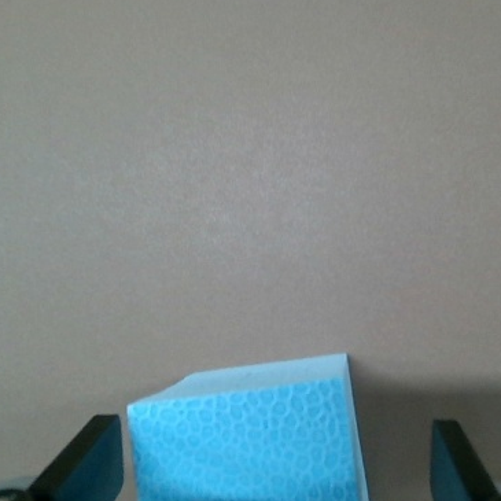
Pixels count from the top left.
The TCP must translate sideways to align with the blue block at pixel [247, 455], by 0.007 m left.
